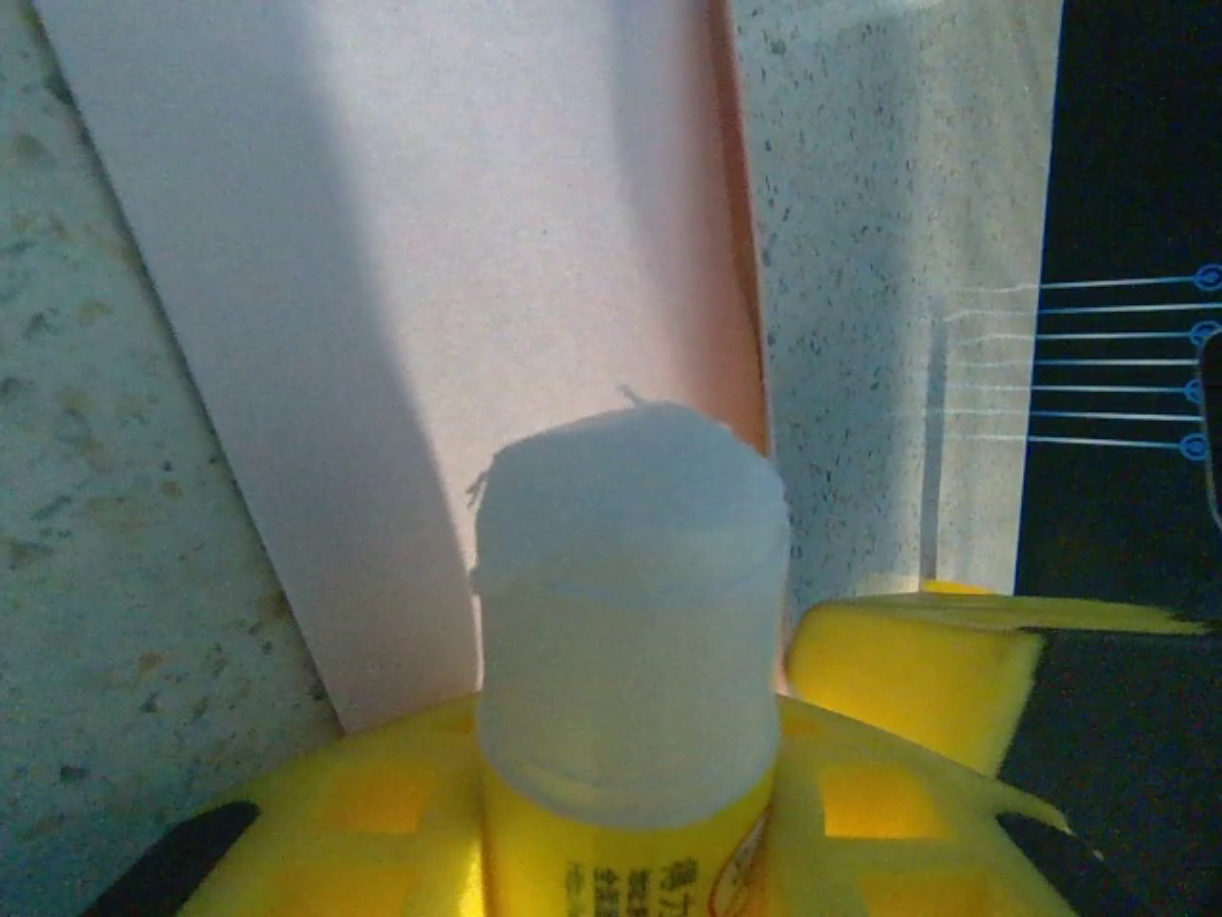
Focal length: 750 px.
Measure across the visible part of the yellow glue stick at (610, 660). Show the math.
Actual size ≈ 2.1 cm
Endpoints: (485, 660), (774, 660)
Size in the image = 774 − 485 = 289 px
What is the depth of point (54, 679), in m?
0.060
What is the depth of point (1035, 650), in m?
0.106
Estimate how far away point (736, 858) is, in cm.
6.5
